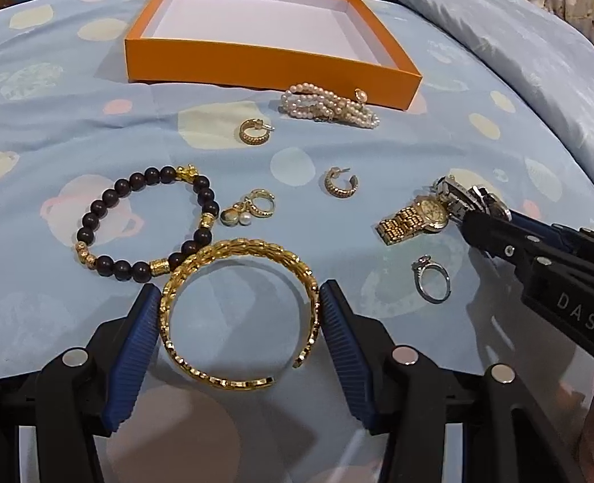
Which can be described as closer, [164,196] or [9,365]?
[9,365]

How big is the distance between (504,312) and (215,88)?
221 millimetres

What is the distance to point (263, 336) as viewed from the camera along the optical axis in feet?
0.439

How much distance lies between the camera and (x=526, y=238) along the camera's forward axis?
0.145 meters

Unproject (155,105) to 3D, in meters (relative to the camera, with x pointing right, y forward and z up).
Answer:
(-0.085, 0.190, 0.082)

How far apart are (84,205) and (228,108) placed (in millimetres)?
104

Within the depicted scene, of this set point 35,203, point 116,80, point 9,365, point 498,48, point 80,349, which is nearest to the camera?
point 80,349

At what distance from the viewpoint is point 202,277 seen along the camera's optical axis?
0.140 m

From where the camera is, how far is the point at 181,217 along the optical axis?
15.4 centimetres

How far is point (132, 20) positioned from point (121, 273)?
259mm

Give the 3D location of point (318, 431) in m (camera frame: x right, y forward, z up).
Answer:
(0.011, 0.118, -0.071)

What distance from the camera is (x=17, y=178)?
5.49 inches

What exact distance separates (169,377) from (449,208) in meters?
0.168

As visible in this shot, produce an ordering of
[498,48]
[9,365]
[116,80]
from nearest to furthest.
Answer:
[9,365] < [116,80] < [498,48]

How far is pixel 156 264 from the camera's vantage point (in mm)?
133

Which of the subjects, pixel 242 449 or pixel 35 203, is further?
pixel 35 203

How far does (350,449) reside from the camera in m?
0.116

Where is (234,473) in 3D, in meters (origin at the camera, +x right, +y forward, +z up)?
(-0.018, 0.103, -0.082)

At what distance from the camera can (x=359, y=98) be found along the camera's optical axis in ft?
0.713

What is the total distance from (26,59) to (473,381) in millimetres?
335

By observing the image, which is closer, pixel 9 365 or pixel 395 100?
pixel 9 365

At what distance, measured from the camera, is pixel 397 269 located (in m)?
0.164

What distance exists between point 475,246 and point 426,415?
139mm
